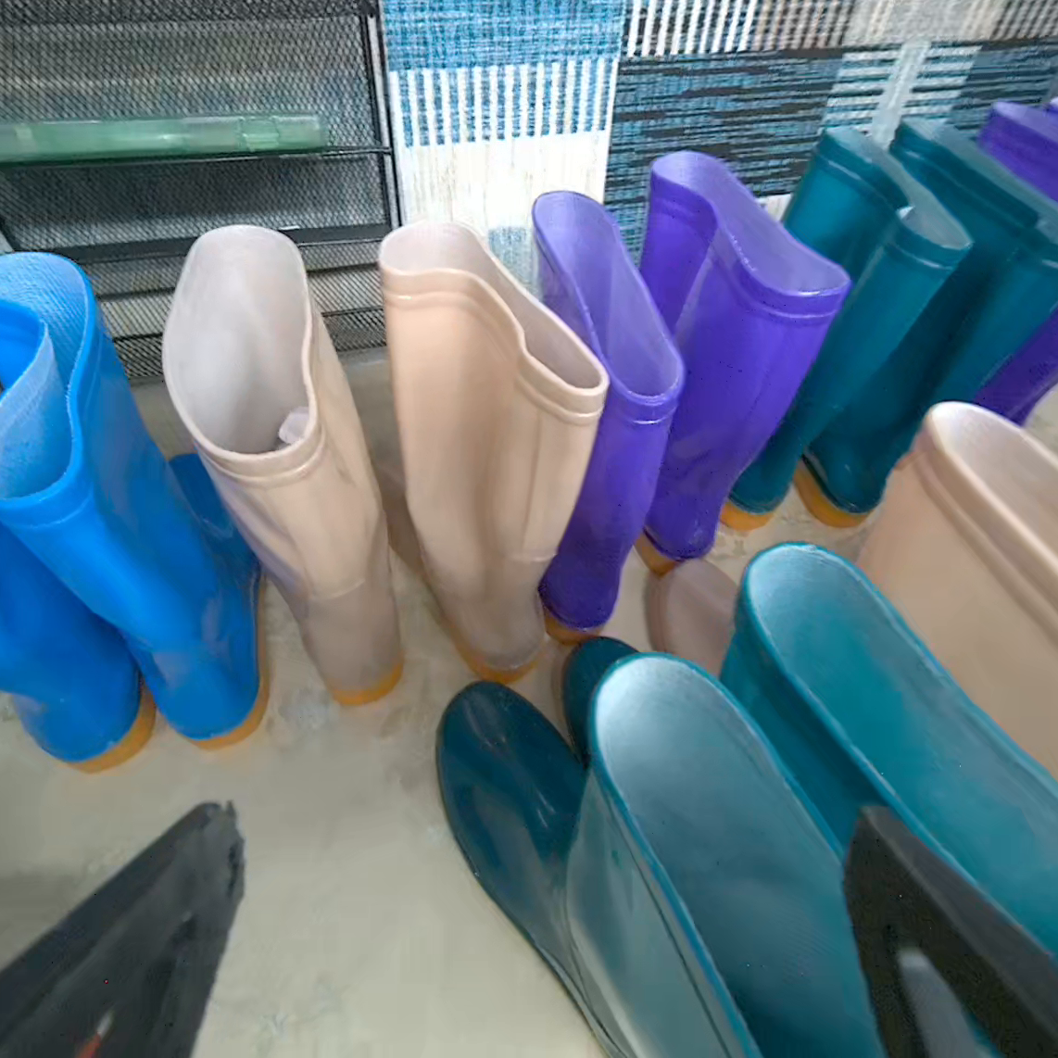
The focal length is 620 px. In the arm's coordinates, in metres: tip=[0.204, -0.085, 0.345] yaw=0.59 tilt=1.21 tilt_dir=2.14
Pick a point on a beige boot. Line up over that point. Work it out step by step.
Beige boot: pixel (214, 365)
Spot straight below the gripper: (519, 1021)
Offset right in the image ≈ -0.138 m
Offset up in the image ≈ 0.187 m
Image right, in the arm's axes = (cos(yaw), sin(yaw)) = (cos(0.59), sin(0.59)) = (0.831, 0.556)
Image up, in the arm's axes = (-sin(yaw), cos(yaw)) = (-0.556, 0.831)
Move = offset right · image right + offset up · image up = -0.138 · (0.831, 0.556) + 0.187 · (-0.556, 0.831) = (-0.219, 0.079) m
New position = tip + move = (0.204, -0.085) + (-0.219, 0.079) = (-0.015, -0.006) m
Length of the move = √((-0.219)² + 0.079²) = 0.233 m
Already lined up (within 0.02 m)? 0.233 ≥ 0.02, so no
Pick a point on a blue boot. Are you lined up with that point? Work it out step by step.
Blue boot: pixel (66, 469)
Spot straight below the gripper: (519, 1021)
Offset right in the image ≈ -0.166 m
Offset up in the image ≈ 0.126 m
Image right, in the arm's axes = (cos(yaw), sin(yaw)) = (cos(0.59), sin(0.59)) = (0.831, 0.556)
Image up, in the arm's axes = (-sin(yaw), cos(yaw)) = (-0.556, 0.831)
Move = offset right · image right + offset up · image up = -0.166 · (0.831, 0.556) + 0.126 · (-0.556, 0.831) = (-0.208, 0.012) m
New position = tip + move = (0.204, -0.085) + (-0.208, 0.012) = (-0.004, -0.073) m
Length of the move = √((-0.208)² + 0.012²) = 0.208 m
Lined up (within 0.02 m)? 0.208 ≥ 0.02, so no
